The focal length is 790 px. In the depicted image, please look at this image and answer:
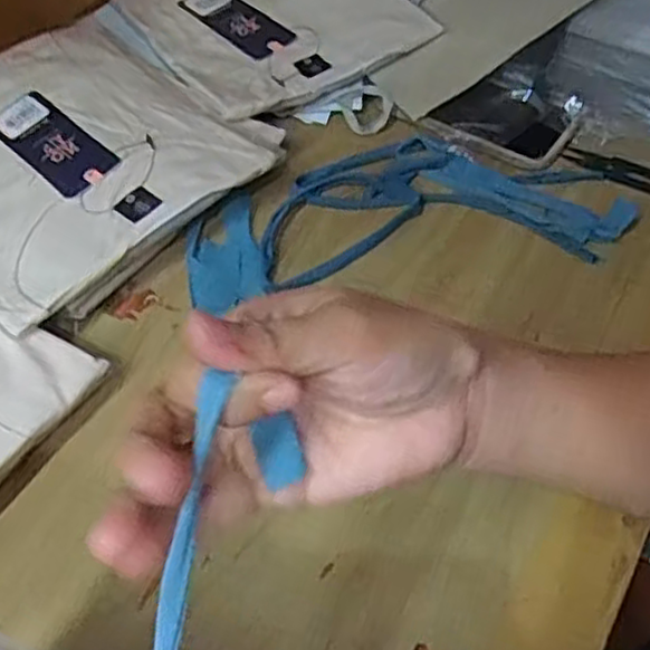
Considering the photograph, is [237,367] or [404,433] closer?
[237,367]

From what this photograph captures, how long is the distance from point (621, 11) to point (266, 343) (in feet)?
1.787

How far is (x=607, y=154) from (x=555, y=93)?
6.8cm

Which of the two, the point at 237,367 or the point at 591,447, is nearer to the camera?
the point at 237,367

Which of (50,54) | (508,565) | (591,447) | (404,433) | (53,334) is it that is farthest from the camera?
(50,54)

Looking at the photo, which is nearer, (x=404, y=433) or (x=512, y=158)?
(x=404, y=433)

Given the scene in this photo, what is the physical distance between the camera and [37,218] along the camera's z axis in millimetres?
523

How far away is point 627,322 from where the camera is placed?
1.711 feet

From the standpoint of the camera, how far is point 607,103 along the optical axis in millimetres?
611

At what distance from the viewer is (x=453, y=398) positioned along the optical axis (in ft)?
0.828

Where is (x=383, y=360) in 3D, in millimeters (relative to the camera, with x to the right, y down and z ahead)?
(17, 10, 232)

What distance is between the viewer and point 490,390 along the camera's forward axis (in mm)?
267

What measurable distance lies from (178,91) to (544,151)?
0.287 metres

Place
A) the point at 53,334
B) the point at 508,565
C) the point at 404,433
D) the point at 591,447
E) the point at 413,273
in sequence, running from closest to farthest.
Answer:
the point at 404,433 → the point at 591,447 → the point at 508,565 → the point at 53,334 → the point at 413,273

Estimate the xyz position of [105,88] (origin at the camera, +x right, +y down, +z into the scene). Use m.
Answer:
(-0.167, -0.180, 0.591)

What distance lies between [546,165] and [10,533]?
0.440m

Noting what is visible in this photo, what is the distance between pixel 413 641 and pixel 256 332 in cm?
25.3

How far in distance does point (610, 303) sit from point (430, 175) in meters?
0.163

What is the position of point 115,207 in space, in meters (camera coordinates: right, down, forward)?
(-0.138, -0.078, 0.516)

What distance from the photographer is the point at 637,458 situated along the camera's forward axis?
11.66 inches

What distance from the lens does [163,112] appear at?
580 mm

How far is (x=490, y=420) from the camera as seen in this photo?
26.8cm

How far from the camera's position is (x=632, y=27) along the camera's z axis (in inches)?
23.94
